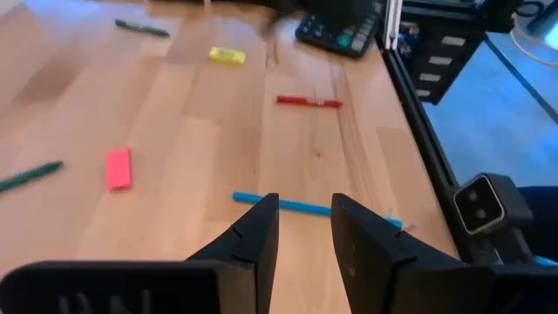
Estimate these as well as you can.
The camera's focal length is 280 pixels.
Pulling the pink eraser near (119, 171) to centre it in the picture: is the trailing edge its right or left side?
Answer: left
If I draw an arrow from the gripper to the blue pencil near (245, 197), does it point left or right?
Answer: left
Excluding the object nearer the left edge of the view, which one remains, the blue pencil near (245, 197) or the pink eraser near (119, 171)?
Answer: the blue pencil
